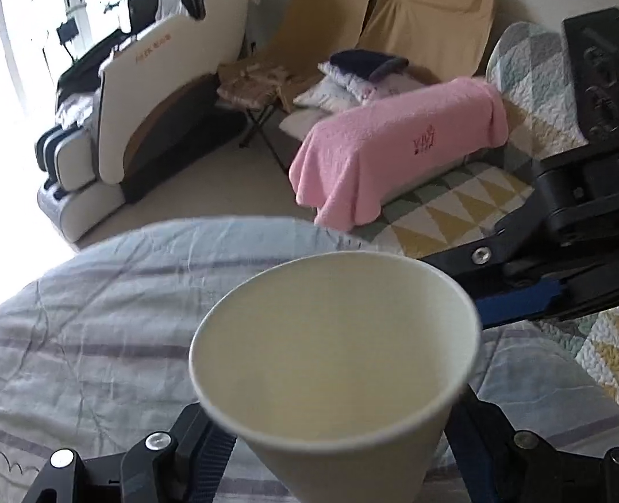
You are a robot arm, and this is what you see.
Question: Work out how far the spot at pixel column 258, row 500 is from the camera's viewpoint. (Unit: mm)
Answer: 123mm.

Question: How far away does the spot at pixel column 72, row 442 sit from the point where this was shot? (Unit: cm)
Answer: 13.9cm.

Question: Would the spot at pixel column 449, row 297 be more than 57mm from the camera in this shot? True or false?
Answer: True.

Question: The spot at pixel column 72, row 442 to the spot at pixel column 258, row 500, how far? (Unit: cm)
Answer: 10.9cm.

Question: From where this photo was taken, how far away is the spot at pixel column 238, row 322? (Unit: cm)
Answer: 10.5cm.

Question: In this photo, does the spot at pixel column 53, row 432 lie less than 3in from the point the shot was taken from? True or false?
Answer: False.

